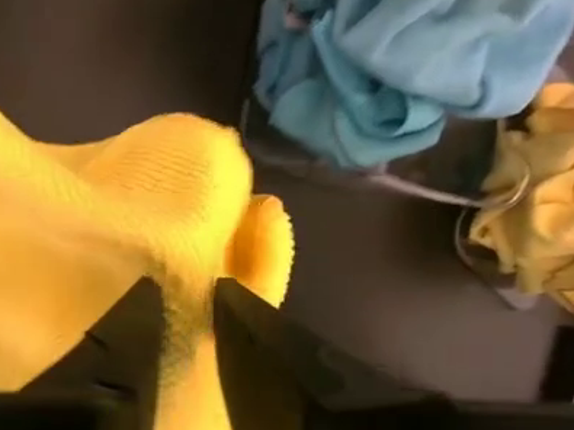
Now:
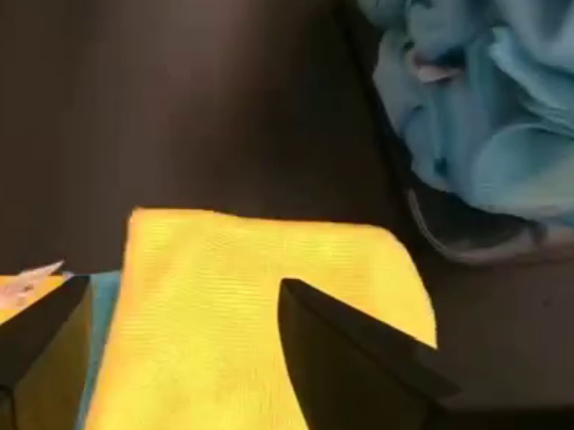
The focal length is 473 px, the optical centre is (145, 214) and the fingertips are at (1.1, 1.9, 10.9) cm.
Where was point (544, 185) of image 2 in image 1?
[312, 124]
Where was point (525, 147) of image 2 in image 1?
[314, 97]
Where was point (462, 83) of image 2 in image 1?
[305, 37]
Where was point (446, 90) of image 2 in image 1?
[295, 38]
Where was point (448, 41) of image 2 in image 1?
[309, 4]
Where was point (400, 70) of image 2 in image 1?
[279, 8]
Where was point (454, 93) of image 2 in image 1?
[298, 42]
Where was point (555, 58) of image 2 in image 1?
[343, 46]
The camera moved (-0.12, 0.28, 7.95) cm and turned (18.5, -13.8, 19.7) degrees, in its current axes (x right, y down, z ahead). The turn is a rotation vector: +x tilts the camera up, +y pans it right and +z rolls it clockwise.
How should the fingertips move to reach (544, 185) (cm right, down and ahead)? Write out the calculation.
Same point in image 1: (312, 124)
Lens distortion: small
With the camera's turn undone = (312, 124) rotated by (-18.5, 13.8, -19.7) degrees = (427, 198)
Parallax in x = 427 - 544 = -117 px
Pixels from centre = 427 - 145 = 282 px
Depth = (focal length * move right - pixels from centre * move ahead) / parallax = (473 * (-0.12) - 282 * 7.95) / (-117) = (-56.76 - 2241.9) / (-117) = -2298.66 / (-117) = 19.6 cm
Right of the camera ≈ 16.7 cm
Down from the camera ≈ -1.3 cm
Offset = (right, down, depth) - fingertips = (16.7, -1.3, 19.6) - (1.1, 1.9, 10.9) = (15.6, -3.2, 8.7) cm
Between the fingers? no
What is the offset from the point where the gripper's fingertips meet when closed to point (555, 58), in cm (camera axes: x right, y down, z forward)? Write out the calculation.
Same point in image 1: (343, 46)
Lens distortion: small
With the camera's turn undone = (343, 46) rotated by (-18.5, 13.8, -19.7) degrees = (420, 115)
Parallax in x = 420 - 555 = -135 px
Pixels from centre = 420 - 145 = 275 px
Depth = (focal length * move right - pixels from centre * move ahead) / parallax = (473 * (-0.12) - 275 * 7.95) / (-135) = (-56.76 - 2186.25) / (-135) = -2243.01 / (-135) = 16.6 cm
Right of the camera ≈ 14.6 cm
Down from the camera ≈ -5.6 cm
Offset = (right, down, depth) - fingertips = (14.6, -5.6, 16.6) - (1.1, 1.9, 10.9) = (13.5, -7.5, 5.7) cm
Between the fingers? no
